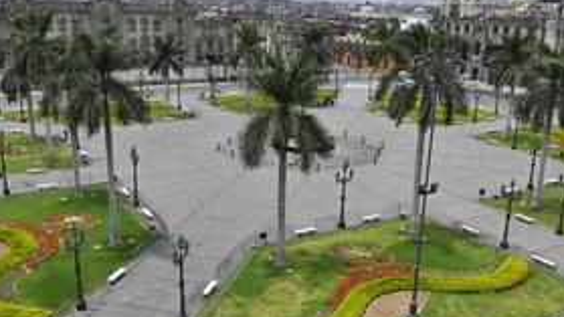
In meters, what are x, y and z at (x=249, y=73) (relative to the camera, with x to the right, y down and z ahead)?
(-1.62, -4.18, 30.04)

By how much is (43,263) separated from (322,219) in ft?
57.7

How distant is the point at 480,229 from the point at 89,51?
26.4 meters

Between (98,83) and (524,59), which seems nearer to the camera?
(98,83)

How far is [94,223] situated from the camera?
1514 inches

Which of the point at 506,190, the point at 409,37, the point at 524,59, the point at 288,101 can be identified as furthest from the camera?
the point at 524,59

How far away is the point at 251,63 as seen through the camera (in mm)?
33179

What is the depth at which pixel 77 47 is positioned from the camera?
113ft

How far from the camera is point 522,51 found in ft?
188

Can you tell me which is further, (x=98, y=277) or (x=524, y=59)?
(x=524, y=59)

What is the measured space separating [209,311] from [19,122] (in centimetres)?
5394

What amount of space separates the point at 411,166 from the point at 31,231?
32.7 metres

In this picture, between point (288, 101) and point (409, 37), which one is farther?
point (409, 37)

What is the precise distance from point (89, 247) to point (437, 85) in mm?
21844

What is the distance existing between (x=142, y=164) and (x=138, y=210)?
13.6 metres

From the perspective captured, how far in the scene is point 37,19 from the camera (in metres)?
56.0

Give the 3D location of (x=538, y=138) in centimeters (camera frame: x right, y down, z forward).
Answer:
(2843, -214, 6626)

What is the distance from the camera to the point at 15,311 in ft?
87.9

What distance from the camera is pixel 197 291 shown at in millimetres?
29175

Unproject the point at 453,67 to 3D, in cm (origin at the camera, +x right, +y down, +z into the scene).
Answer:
(982, -514, 3444)

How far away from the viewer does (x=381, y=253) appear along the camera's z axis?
3426 cm

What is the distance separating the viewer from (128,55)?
34.5 meters

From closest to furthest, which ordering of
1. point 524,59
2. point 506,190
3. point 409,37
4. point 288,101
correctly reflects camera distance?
point 288,101
point 409,37
point 506,190
point 524,59
